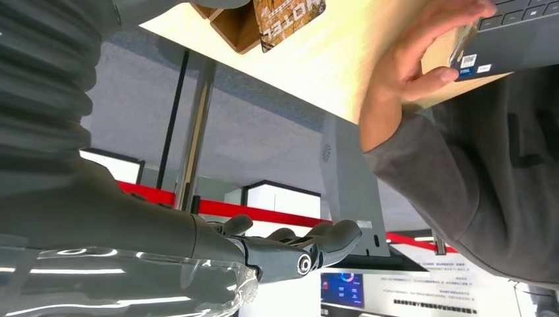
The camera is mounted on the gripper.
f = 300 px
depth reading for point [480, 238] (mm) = 453
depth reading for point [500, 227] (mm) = 445
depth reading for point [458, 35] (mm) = 319
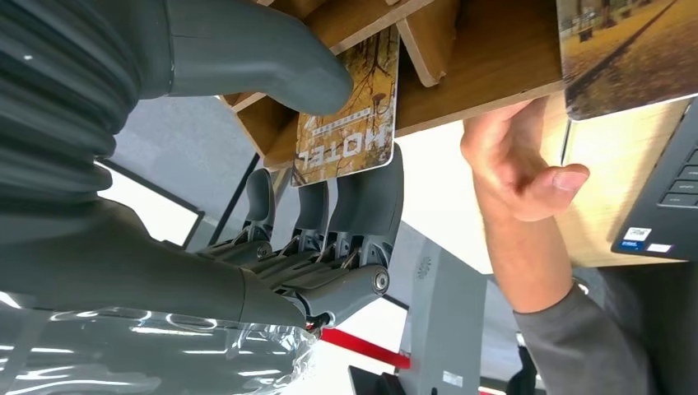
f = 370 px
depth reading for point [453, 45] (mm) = 111
